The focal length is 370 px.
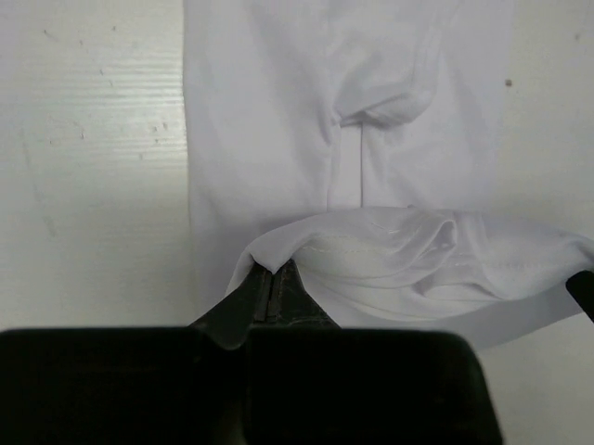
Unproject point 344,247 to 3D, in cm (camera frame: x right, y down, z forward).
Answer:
(2.7, 1.1, 17.9)

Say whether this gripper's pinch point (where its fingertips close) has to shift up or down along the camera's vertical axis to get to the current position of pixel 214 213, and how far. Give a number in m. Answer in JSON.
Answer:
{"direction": "up", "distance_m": 0.025}

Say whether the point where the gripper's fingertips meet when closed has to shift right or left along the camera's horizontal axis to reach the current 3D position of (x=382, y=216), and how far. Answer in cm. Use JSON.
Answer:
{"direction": "right", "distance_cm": 5.4}

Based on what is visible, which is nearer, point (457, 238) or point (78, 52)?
point (457, 238)

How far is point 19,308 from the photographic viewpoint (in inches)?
8.97

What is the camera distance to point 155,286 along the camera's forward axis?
24.5 centimetres

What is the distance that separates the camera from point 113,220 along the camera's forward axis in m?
0.232

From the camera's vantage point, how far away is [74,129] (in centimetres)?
21.9

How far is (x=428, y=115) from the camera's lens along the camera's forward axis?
272 mm

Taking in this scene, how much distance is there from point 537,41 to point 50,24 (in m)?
0.342

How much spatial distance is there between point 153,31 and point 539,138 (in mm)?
304

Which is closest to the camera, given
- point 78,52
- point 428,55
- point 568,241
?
point 568,241

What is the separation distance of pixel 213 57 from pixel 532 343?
0.364m

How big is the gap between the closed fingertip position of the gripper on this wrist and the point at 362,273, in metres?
0.051

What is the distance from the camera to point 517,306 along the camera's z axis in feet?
0.664

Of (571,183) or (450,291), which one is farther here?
(571,183)

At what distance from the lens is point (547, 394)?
350 mm

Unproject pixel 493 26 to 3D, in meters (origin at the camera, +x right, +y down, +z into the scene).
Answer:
(0.154, -0.151, 0.272)

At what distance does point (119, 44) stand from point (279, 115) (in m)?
0.106

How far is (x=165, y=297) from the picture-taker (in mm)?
248

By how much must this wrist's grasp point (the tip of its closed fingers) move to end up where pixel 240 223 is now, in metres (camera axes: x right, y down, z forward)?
(-0.029, -0.018, 0.103)

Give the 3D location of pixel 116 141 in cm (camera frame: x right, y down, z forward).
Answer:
(-10.8, -5.3, 22.5)

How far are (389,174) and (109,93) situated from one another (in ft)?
0.643

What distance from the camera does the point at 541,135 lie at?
29.9 cm

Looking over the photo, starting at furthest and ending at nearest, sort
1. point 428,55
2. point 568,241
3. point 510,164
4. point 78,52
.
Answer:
1. point 510,164
2. point 428,55
3. point 78,52
4. point 568,241

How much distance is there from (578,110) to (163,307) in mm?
368

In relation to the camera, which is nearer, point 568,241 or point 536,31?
point 568,241
